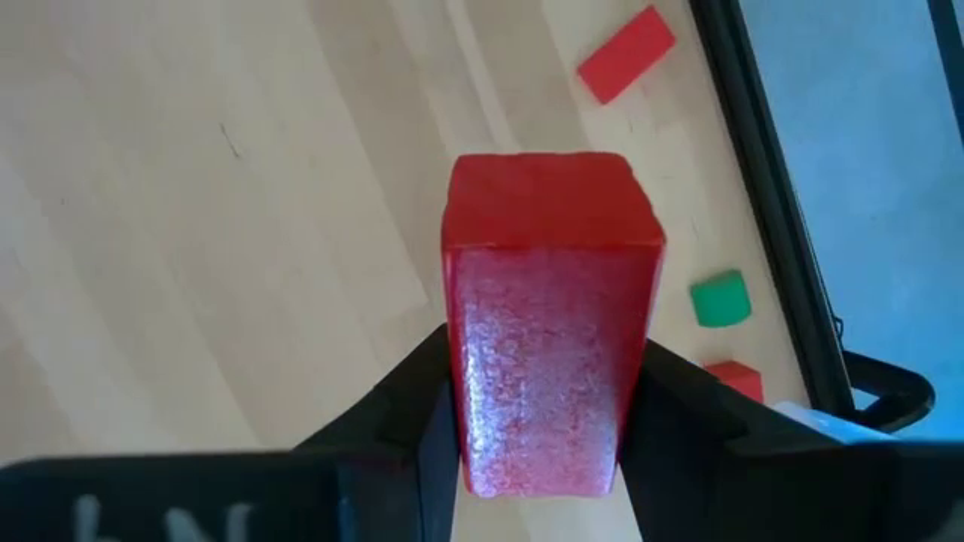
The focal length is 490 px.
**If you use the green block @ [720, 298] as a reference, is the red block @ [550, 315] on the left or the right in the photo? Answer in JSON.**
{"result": "left"}

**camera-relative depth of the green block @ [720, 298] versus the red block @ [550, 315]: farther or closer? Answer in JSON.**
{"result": "farther"}

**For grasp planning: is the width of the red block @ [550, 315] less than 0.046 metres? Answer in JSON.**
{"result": true}

